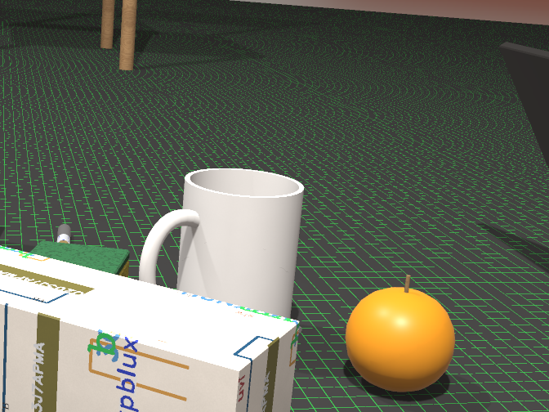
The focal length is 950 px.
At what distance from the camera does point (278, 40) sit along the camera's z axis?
9.441 feet

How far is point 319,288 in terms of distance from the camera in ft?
2.368

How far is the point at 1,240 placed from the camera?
75.8 centimetres

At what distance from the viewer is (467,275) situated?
31.10 inches

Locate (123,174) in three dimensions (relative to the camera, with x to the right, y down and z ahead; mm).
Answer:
(-163, -34, 1017)

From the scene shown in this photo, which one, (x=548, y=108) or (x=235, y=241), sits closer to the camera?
(x=235, y=241)

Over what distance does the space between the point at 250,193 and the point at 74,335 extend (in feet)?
0.699

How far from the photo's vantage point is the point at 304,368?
1.894 ft

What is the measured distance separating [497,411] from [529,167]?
773 millimetres

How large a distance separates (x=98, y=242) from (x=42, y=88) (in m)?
0.827

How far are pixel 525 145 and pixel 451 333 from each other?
0.957 meters

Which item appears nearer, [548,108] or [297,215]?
[297,215]

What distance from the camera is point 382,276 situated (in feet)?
2.506

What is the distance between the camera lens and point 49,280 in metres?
0.485

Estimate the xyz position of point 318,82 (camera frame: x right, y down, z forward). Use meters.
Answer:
(0.090, -0.253, 1.950)

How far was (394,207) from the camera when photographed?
991 mm
